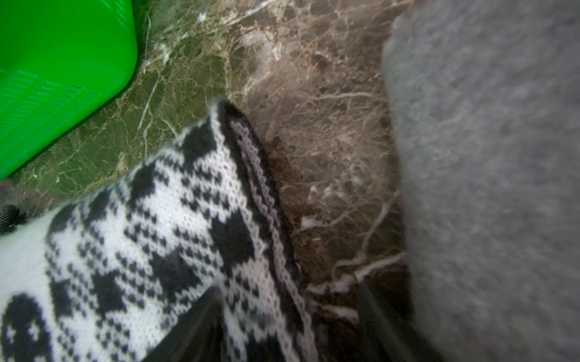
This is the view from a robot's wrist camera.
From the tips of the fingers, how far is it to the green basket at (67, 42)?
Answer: 20.1 cm
